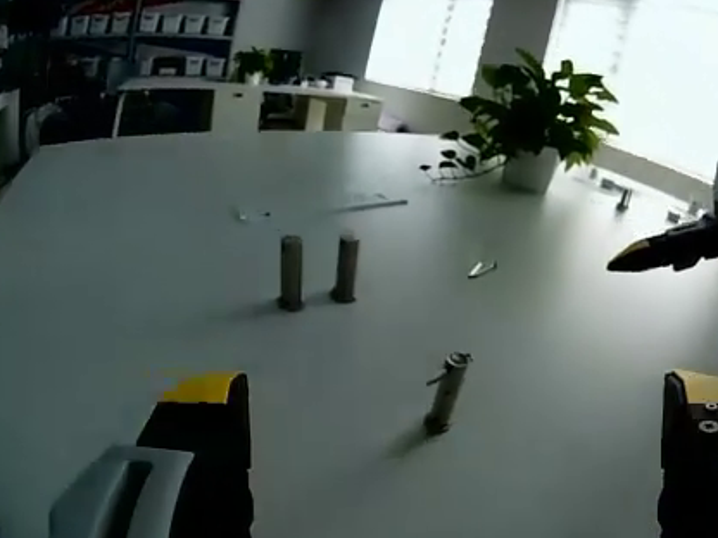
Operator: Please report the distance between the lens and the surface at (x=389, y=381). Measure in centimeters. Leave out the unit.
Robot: 27
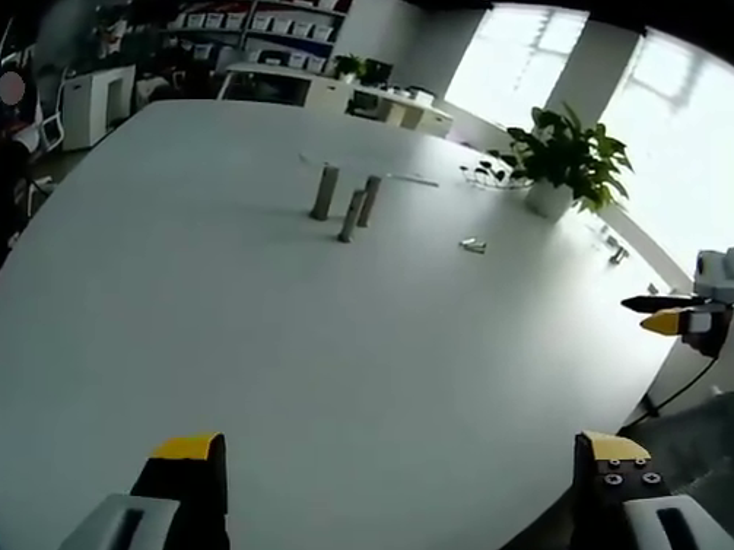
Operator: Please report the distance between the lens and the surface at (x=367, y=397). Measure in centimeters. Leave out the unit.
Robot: 21
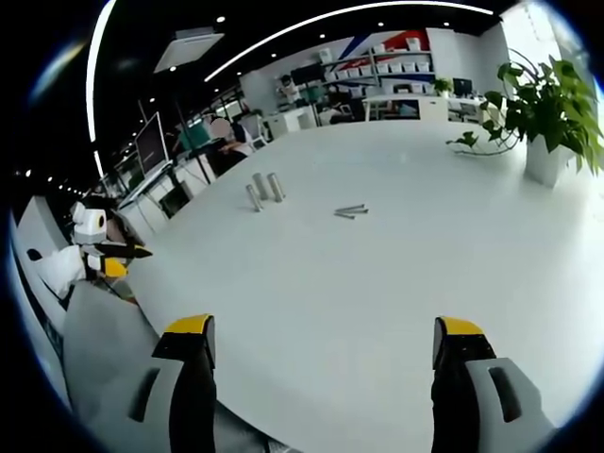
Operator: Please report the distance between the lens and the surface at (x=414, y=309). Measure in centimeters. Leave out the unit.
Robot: 18
